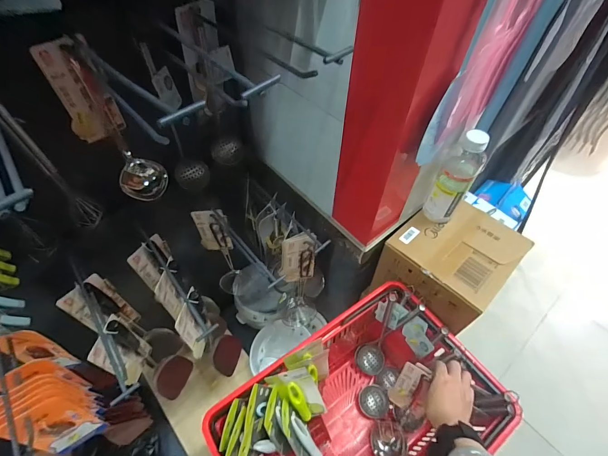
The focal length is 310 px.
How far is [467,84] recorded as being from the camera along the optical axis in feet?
1.352

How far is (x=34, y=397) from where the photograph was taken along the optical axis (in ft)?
1.499

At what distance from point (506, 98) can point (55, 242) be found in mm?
828

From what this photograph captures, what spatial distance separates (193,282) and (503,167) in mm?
1152

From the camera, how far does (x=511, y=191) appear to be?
100.7 cm

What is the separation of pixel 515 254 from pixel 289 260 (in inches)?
18.03

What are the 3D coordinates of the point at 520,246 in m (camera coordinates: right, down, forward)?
(0.447, 0.038, 0.638)

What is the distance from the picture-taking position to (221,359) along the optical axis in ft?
2.528

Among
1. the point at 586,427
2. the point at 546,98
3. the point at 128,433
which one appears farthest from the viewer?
the point at 586,427

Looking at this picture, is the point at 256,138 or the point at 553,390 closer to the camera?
the point at 256,138

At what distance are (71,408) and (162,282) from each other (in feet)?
0.776

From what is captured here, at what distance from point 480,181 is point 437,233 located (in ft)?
1.900

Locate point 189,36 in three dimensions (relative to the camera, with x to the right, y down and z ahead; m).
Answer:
(-0.183, -0.305, 0.493)

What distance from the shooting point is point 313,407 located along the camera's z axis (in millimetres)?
629

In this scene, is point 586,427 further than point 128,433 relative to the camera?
Yes

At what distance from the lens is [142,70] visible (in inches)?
18.55

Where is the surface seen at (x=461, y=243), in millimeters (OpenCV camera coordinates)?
(327, 32, 640)

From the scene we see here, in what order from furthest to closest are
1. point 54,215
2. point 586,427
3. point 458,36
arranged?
1. point 586,427
2. point 54,215
3. point 458,36

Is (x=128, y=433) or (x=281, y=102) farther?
(x=128, y=433)

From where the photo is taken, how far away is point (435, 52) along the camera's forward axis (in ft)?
1.137

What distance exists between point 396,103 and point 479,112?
9.27 inches

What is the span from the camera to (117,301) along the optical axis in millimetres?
647

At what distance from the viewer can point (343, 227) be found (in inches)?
26.02
